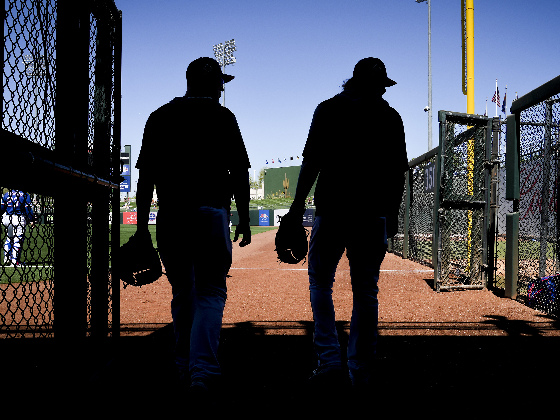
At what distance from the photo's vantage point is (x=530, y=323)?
14.5ft

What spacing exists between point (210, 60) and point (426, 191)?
8.19 m

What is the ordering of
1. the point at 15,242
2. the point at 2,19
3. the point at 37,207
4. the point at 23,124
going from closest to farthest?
the point at 2,19
the point at 23,124
the point at 37,207
the point at 15,242

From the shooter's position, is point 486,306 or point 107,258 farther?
point 486,306

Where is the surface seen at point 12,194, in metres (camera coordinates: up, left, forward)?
(0.08, 1.34, 2.40)

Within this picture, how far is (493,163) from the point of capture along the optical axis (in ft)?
21.4

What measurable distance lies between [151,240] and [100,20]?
1558 millimetres

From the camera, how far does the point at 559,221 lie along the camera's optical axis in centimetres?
549

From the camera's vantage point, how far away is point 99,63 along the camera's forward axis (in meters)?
3.11

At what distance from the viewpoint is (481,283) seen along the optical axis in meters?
6.77

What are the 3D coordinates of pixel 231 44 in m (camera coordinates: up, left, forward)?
(17.93, 5.23, 50.85)

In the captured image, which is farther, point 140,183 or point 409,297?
point 409,297

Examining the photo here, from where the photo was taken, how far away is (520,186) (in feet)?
18.9

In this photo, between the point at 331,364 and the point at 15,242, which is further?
the point at 15,242

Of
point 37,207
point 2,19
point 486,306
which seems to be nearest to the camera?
point 2,19

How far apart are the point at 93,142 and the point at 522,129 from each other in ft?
16.6

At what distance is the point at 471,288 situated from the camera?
6.72 m

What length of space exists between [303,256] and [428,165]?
801 cm

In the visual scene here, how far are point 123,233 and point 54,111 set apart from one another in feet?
91.3

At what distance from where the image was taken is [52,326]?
2.80 meters

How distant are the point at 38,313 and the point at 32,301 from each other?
3946 millimetres

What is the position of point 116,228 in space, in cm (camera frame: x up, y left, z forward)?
(-12, 111, 322)

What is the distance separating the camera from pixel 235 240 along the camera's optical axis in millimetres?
2686
